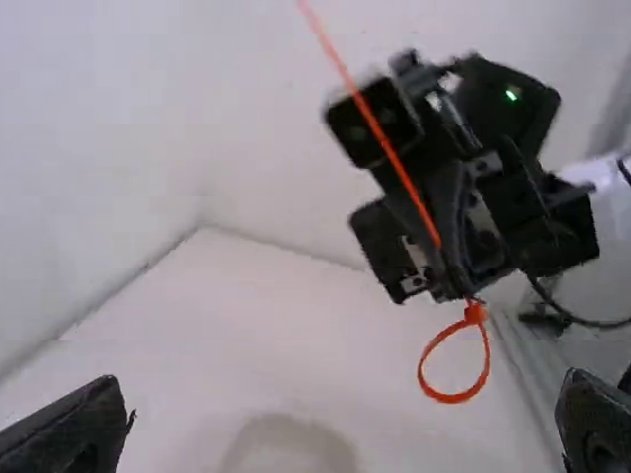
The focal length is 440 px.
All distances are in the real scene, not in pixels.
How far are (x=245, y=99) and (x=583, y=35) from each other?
677 mm

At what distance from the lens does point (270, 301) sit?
2.596ft

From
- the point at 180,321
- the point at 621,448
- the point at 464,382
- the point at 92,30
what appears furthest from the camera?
the point at 464,382

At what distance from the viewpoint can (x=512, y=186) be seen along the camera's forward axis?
24.1 centimetres

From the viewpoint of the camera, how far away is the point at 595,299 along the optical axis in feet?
2.95

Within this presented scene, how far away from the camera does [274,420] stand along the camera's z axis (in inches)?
20.74

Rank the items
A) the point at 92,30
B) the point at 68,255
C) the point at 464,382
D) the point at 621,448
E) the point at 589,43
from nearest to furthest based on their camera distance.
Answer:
the point at 621,448
the point at 92,30
the point at 68,255
the point at 464,382
the point at 589,43

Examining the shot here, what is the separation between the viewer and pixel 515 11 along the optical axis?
0.81 meters

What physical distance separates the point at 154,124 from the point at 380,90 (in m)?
0.57

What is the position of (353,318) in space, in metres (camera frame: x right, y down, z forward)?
(0.070, 0.151, 0.812)

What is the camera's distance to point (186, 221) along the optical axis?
0.95m

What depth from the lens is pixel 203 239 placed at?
3.127ft

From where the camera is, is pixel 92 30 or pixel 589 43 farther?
pixel 589 43

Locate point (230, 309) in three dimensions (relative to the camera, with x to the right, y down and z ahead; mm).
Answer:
(-139, 119, 732)

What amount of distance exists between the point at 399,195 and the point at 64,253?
0.51 m

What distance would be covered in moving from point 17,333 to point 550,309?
0.93m

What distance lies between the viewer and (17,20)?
417 millimetres

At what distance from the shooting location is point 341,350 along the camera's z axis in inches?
27.82

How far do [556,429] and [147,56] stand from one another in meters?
0.79

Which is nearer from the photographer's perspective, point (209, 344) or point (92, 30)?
point (92, 30)

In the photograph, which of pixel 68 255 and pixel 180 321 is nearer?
pixel 68 255

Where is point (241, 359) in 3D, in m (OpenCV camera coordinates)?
(-0.103, 0.172, 0.621)

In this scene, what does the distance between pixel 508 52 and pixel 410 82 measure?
0.74m
